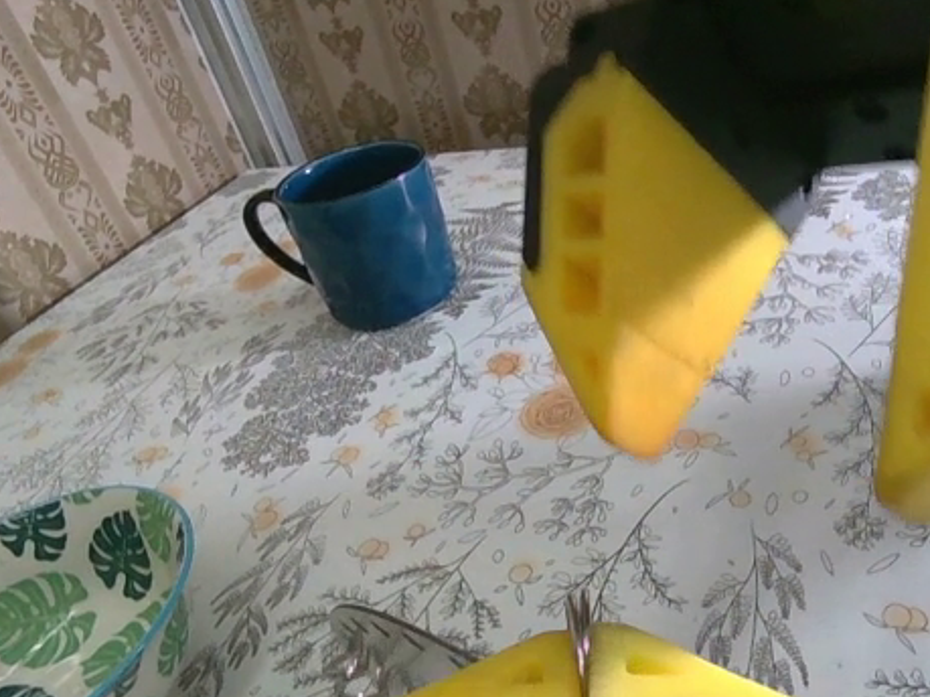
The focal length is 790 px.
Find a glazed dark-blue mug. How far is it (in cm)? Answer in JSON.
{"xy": [359, 207], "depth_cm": 41.8}
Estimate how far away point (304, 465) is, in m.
0.381
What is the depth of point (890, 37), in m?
0.129
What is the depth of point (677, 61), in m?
0.136
